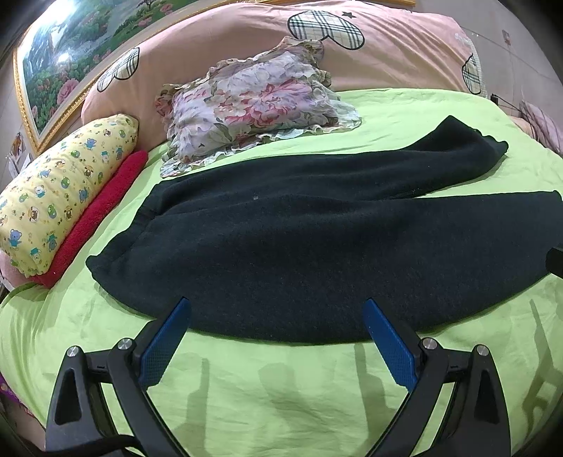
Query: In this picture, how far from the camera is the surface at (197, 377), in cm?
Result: 14.7 centimetres.
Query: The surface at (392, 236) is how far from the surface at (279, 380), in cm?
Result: 15.9 centimetres.
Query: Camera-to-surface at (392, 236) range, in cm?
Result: 18.5 centimetres.
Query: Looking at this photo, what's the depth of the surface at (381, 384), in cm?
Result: 11.1 centimetres.
